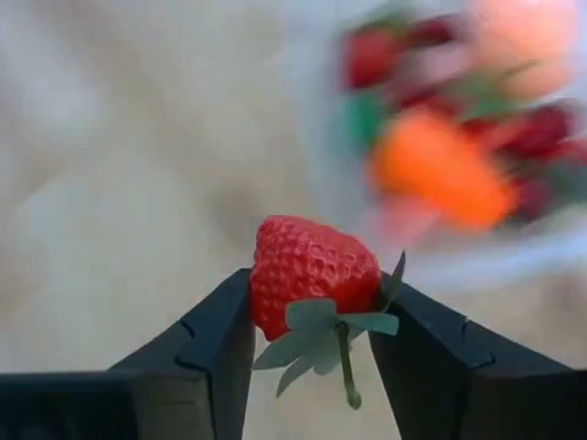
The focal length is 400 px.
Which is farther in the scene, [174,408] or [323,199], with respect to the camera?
[323,199]

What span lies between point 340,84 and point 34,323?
0.726 ft

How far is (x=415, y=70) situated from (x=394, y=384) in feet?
0.63

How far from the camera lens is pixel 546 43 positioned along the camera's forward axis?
0.709ft

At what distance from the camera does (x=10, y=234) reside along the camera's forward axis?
220 millimetres

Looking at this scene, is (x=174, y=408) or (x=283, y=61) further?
(x=283, y=61)

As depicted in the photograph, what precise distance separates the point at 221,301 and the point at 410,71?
0.635 feet

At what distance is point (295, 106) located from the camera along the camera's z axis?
242 mm

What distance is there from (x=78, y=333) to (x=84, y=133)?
4.57 inches

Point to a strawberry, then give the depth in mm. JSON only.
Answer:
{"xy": [308, 271], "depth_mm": 91}

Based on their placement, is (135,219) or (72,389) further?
(135,219)

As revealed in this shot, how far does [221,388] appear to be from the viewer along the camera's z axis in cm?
6.5

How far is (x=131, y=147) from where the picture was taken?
0.771 feet

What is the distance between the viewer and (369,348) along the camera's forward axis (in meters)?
0.21

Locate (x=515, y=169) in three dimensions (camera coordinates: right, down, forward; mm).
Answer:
(117, -27, 213)

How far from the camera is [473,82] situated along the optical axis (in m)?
0.23

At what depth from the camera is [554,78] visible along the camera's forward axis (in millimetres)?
214

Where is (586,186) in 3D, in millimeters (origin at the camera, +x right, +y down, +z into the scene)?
(157, -18, 216)
